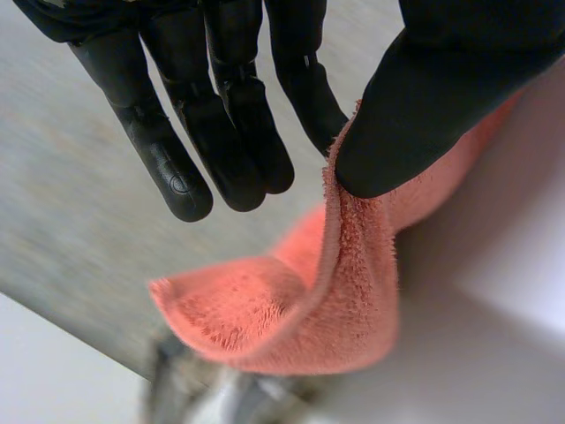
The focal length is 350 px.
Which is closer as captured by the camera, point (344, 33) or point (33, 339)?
point (33, 339)

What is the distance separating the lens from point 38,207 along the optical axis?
23.20 inches

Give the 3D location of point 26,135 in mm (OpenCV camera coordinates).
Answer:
(-432, -134, 578)

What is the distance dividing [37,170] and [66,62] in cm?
19.0

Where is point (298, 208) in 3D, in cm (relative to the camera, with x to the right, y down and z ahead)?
(3.0, -1.2, 67.6)

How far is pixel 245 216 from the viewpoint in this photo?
0.657 m

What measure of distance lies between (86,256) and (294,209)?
1.264ft

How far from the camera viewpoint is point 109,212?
0.611 metres

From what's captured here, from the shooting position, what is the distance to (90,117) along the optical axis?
1.950 ft

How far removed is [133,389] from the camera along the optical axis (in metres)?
0.587

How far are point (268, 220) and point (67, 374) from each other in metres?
0.406

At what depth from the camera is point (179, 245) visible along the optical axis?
0.638 m

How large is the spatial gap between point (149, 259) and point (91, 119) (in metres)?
0.263

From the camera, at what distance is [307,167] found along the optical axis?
673mm

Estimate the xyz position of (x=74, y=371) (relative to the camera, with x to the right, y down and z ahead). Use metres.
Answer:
(-0.326, 0.245, 0.537)

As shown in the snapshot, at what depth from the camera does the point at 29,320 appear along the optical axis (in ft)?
1.844

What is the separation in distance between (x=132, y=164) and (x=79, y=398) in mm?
375

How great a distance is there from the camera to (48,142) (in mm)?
585

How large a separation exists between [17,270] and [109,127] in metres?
0.292
